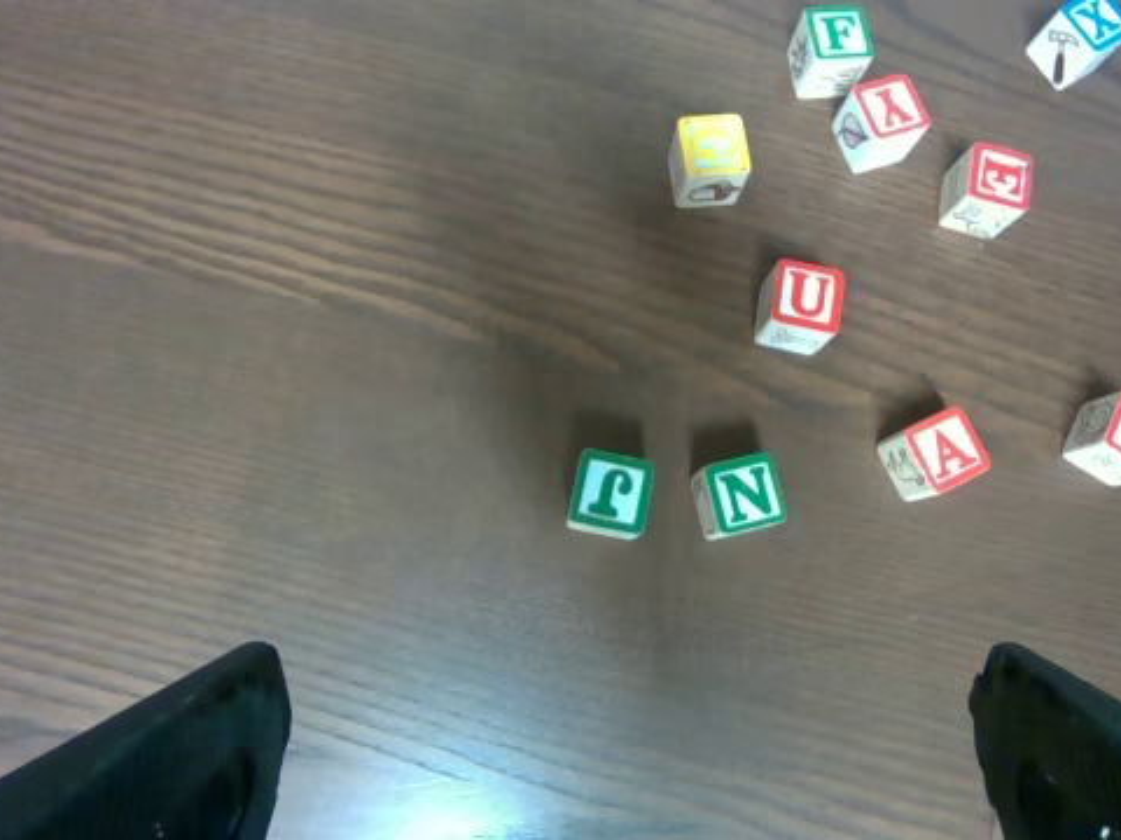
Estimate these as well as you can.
Q1. Let me know whether the yellow-topped cube at (x=708, y=162) exceeds 16 millimetres in width. (yes/no)
A1. yes

